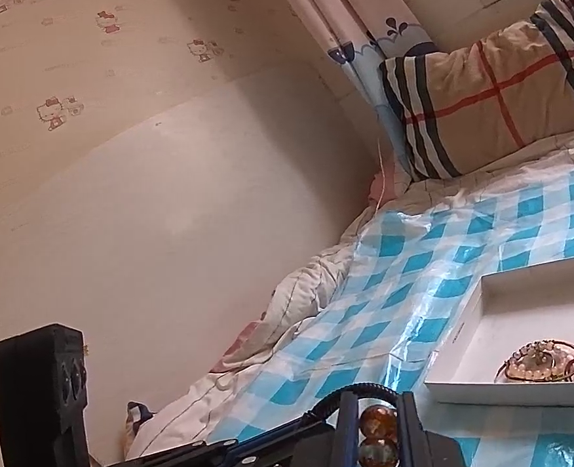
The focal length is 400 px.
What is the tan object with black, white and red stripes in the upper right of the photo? It is a pillow or cushion.
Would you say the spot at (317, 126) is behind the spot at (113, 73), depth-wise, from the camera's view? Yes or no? Yes
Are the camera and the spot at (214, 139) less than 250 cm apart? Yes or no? Yes
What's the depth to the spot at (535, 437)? Approx. 25.9 cm
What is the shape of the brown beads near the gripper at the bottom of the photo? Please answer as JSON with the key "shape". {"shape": "round"}
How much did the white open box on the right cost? The price of the white box cannot be determined from the photo.
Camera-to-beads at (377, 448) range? Approx. 10.2 cm
